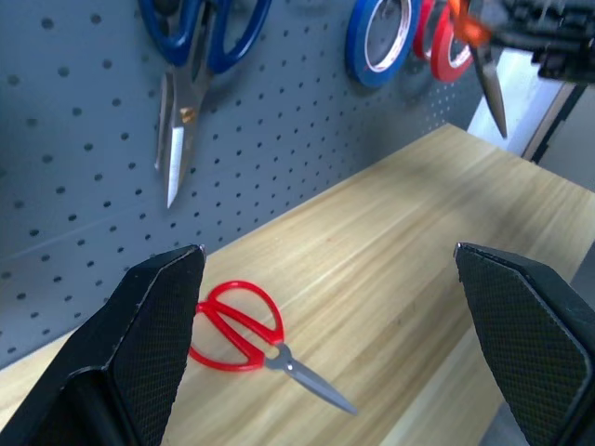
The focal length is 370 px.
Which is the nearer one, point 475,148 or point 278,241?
point 278,241

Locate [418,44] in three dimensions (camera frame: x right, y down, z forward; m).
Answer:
(0.140, -0.205, 0.408)

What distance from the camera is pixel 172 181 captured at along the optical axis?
259mm

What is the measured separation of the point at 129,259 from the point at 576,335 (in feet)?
1.044

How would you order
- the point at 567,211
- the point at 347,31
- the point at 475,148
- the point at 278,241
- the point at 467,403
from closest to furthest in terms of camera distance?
1. the point at 467,403
2. the point at 347,31
3. the point at 278,241
4. the point at 567,211
5. the point at 475,148

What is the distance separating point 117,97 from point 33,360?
0.730ft

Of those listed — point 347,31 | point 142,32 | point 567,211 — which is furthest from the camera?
point 567,211

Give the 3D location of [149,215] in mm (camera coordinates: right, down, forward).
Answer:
(-121, -8, 302)

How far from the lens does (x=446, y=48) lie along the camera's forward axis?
0.415 meters

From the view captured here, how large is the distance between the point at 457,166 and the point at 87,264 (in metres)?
0.512

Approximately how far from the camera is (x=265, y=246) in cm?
40.4

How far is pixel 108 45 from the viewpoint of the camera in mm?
209

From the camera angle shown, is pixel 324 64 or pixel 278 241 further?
pixel 278 241

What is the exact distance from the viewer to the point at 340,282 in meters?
0.377

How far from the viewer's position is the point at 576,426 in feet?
0.199

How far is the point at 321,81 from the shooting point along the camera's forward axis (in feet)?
1.164

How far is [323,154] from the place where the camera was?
0.431m

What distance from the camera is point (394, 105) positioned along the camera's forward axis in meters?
0.483

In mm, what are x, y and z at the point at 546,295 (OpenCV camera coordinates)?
(48, 14, 69)

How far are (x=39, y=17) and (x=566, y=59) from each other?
0.314 m

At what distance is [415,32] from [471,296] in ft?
1.286

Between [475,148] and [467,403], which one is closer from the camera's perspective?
[467,403]

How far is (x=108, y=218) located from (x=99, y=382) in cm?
24.7
